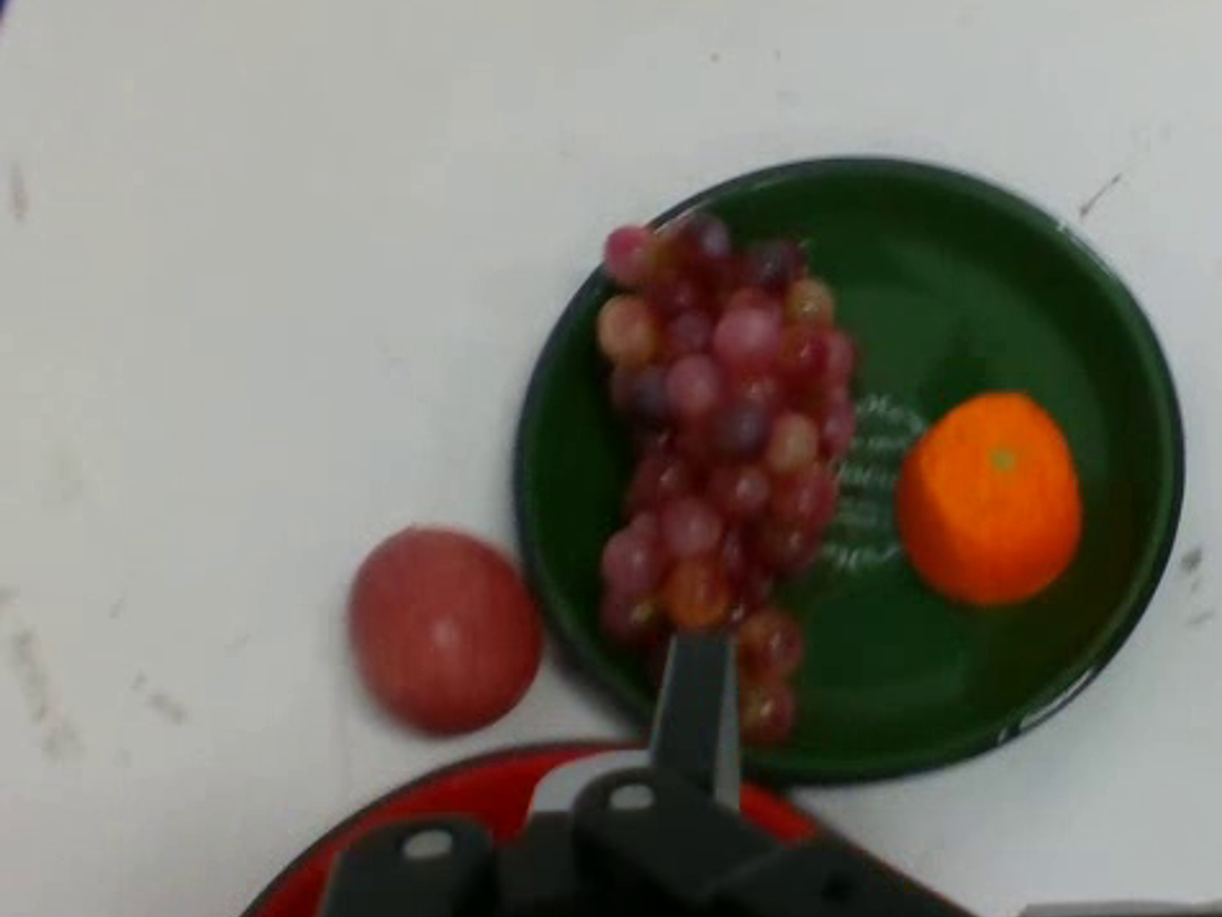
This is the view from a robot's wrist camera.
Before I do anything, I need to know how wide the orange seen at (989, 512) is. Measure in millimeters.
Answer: 58 mm
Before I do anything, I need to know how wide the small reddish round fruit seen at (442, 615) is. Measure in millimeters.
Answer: 55 mm
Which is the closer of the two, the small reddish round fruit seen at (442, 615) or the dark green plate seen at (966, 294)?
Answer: the small reddish round fruit
